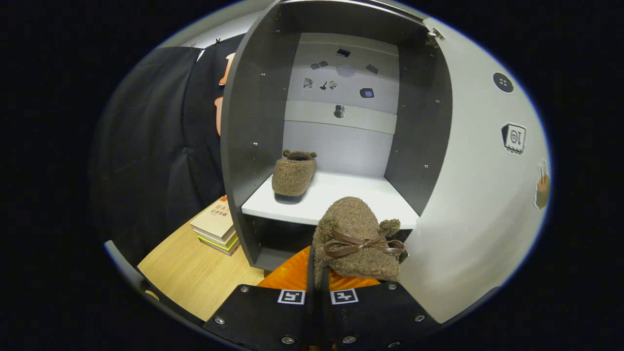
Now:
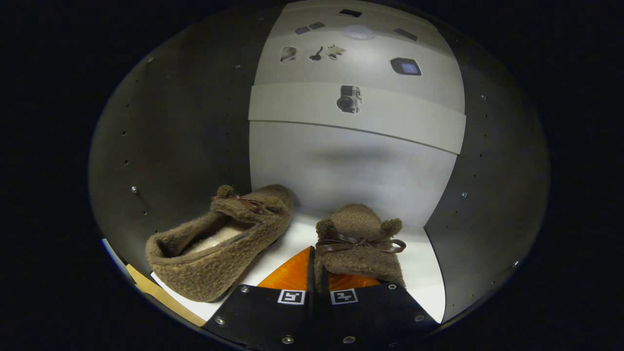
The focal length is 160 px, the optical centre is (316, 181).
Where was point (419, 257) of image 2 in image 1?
[383, 184]
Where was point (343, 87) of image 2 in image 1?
[336, 106]
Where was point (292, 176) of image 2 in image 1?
[310, 150]
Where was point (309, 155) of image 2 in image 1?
[320, 138]
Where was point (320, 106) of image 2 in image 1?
[325, 114]
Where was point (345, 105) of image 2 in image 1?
[337, 114]
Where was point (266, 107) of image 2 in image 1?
[295, 114]
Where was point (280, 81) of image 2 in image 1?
[304, 100]
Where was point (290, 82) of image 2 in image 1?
[310, 101]
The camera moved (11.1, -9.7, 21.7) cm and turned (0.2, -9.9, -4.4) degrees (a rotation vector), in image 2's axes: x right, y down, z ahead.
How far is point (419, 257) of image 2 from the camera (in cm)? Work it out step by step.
In image 1: (383, 184)
Lens distortion: too large to triangulate
Depth ≈ 16.8 cm
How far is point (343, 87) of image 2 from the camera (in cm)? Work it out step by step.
In image 1: (336, 106)
Lens distortion: too large to triangulate
Depth ≈ 17.6 cm
